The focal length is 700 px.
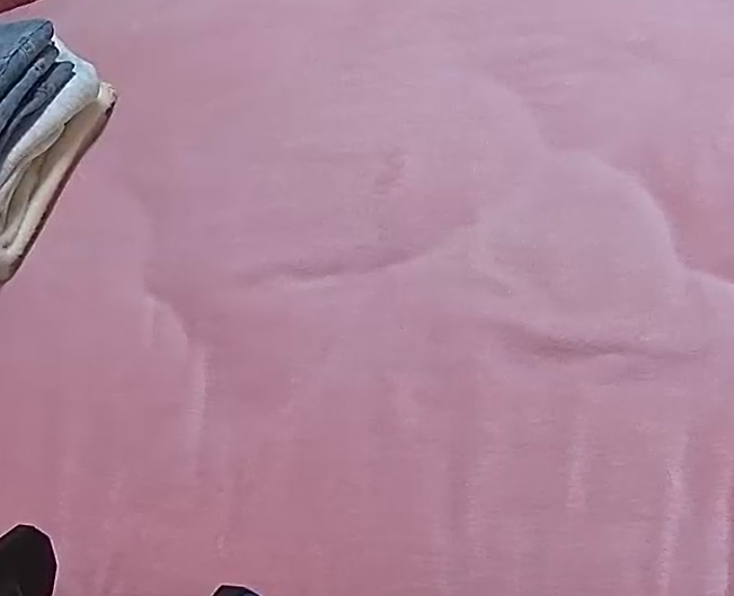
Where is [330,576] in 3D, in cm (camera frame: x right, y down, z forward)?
(-5.5, 34.1, 82.0)

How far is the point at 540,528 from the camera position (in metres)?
0.772

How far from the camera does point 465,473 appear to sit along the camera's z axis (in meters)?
0.830

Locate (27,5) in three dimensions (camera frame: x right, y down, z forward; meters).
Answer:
(-1.269, -1.057, 2.136)

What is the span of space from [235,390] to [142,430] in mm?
164

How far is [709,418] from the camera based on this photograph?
77.7 cm

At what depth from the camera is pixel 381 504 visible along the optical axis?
2.765 ft

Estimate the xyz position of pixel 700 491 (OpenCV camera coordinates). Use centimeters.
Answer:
(39.3, 22.9, 73.6)

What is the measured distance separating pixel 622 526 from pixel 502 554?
14.8 centimetres

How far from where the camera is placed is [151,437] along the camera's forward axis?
3.272 feet

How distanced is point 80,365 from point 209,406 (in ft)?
0.939

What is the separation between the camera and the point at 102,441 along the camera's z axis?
1022 millimetres

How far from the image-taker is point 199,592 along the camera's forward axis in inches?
33.85

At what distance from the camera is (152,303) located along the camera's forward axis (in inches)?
44.53

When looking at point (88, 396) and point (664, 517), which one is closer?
point (664, 517)

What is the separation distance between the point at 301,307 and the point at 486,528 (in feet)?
1.403

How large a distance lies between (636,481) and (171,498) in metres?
0.631

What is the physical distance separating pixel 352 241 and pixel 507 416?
38.1 cm

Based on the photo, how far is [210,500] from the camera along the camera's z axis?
0.919m
